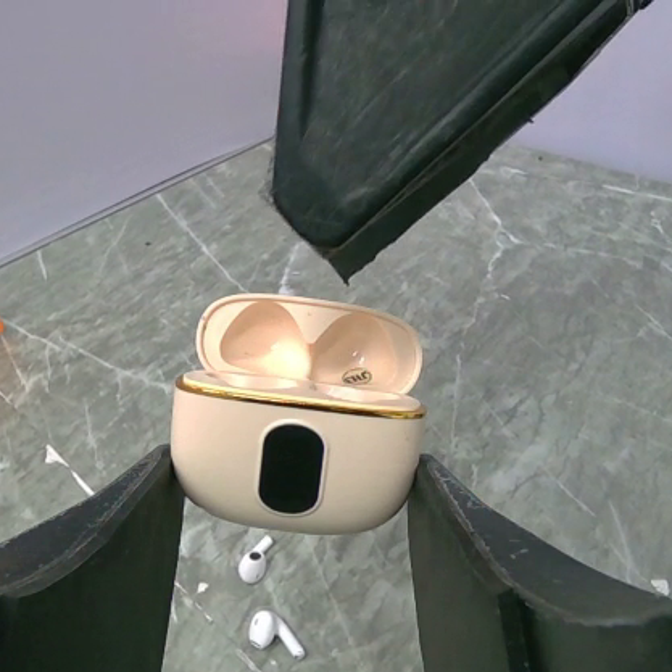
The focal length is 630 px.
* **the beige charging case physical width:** 5.1 cm
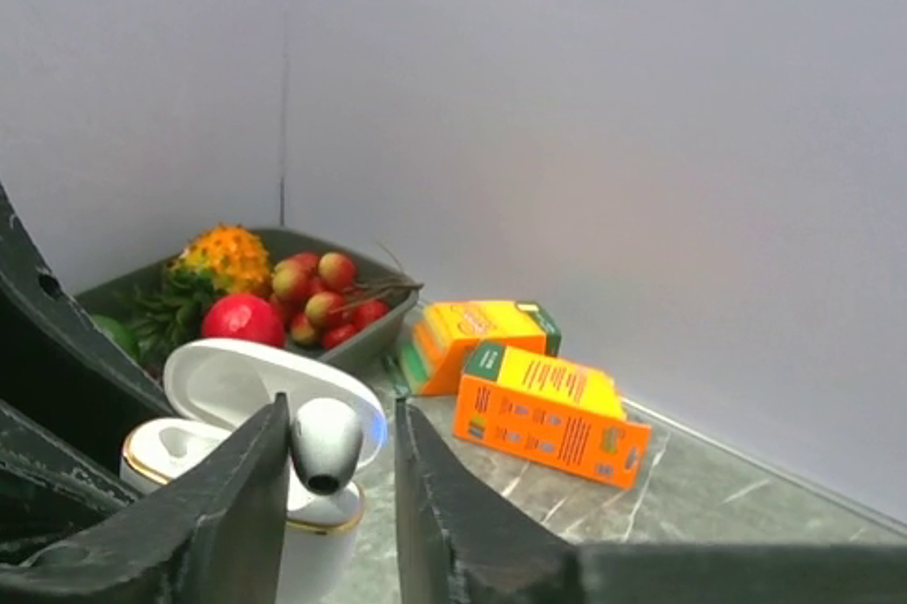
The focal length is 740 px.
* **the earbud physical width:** 1.3 cm
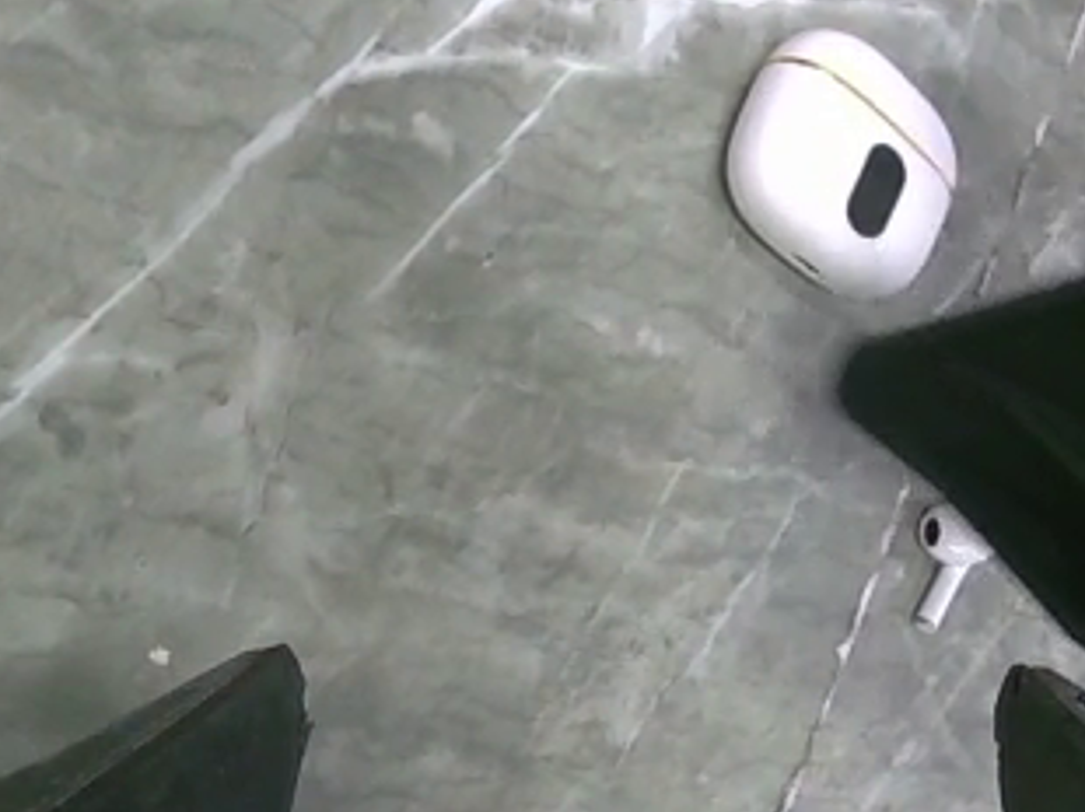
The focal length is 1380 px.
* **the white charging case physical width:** 5.0 cm
